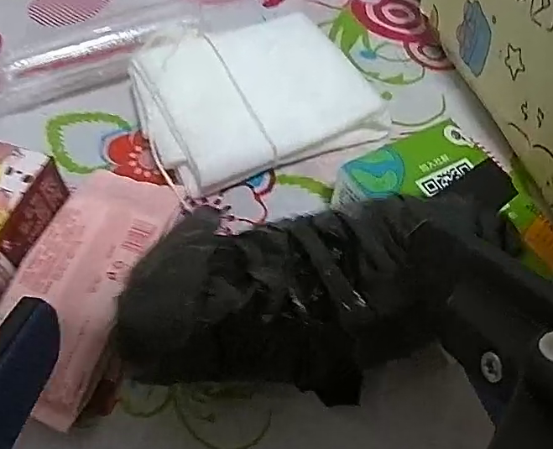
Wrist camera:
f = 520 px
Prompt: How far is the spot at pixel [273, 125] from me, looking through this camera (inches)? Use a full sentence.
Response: The spot at pixel [273, 125] is at a depth of 7.2 inches.

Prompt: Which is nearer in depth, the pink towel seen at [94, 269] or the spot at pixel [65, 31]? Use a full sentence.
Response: Between the spot at pixel [65, 31] and the pink towel seen at [94, 269], the nearer to the camera turns out to be the pink towel seen at [94, 269].

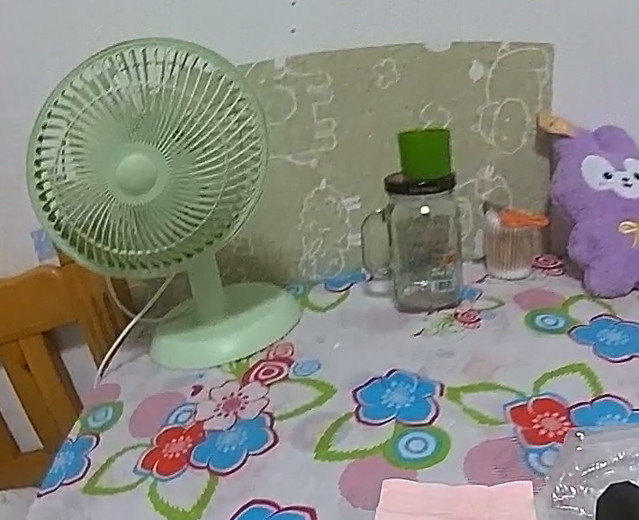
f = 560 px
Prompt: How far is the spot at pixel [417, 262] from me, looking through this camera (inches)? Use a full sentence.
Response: The spot at pixel [417, 262] is at a depth of 21.9 inches.

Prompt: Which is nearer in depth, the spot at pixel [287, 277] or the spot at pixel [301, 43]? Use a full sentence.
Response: Between the spot at pixel [301, 43] and the spot at pixel [287, 277], the nearer to the camera turns out to be the spot at pixel [301, 43].

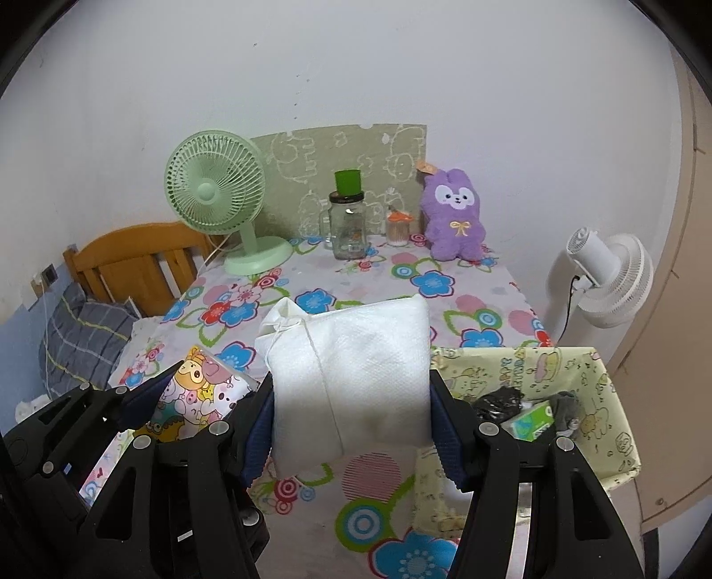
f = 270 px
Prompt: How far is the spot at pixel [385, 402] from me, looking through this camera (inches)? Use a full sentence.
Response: The spot at pixel [385, 402] is at a depth of 3.9 inches.

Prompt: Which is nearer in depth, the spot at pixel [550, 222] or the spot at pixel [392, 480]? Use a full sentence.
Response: Between the spot at pixel [392, 480] and the spot at pixel [550, 222], the nearer to the camera turns out to be the spot at pixel [392, 480].

